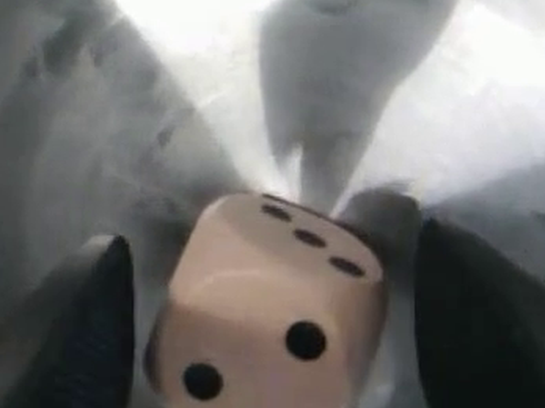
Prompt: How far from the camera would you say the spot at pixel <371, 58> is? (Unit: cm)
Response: 12.8 centimetres

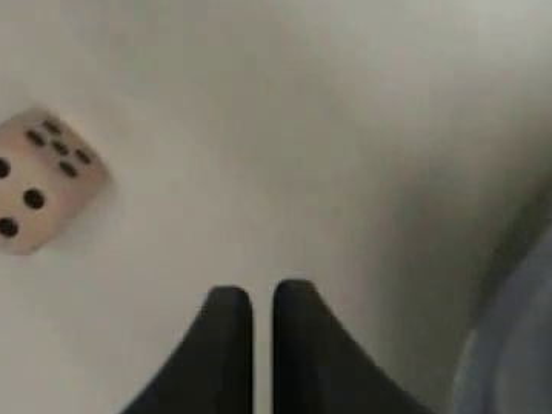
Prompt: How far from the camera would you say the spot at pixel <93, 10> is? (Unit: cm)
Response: 20.0 centimetres

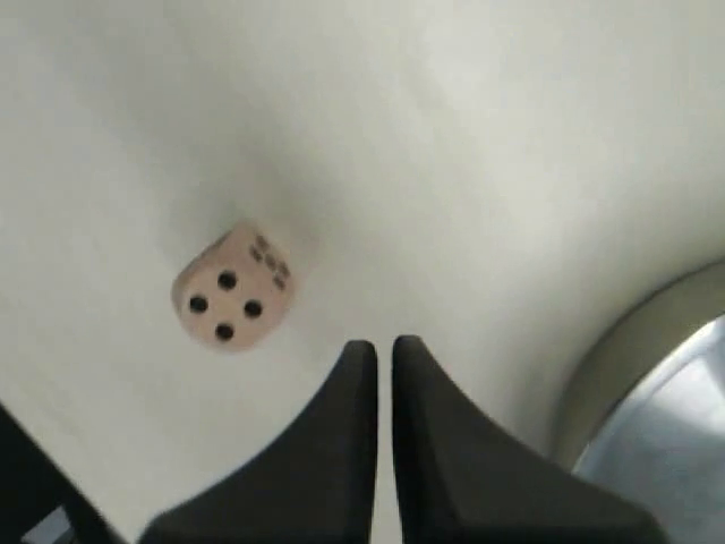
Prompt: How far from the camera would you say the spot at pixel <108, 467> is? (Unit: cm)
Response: 22.4 centimetres

